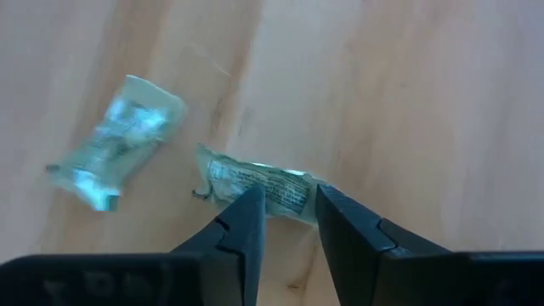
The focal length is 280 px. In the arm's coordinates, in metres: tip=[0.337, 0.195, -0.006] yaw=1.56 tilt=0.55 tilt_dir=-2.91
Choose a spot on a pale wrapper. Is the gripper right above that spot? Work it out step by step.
Pale wrapper: at (256, 178)
Spot straight below the gripper: (297, 198)
Error right in the image ≈ -0.015 m
Error up in the image ≈ 0.007 m
Image right, in the arm's axes = (cos(yaw), sin(yaw)) = (cos(1.56), sin(1.56)) = (0.011, 1.000)
Image up, in the arm's axes = (-sin(yaw), cos(yaw)) = (-1.000, 0.011)
Move = error right × image right + error up × image up = -0.015 × (0.011, 1.000) + 0.007 × (-1.000, 0.011) = (-0.007, -0.015) m
New position = tip + move = (0.337, 0.195) + (-0.007, -0.015) = (0.330, 0.180) m
Length of the move = √((-0.007)² + (-0.015)²) = 0.017 m
Lined up (within 0.02 m)? 0.017 < 0.02, so yes
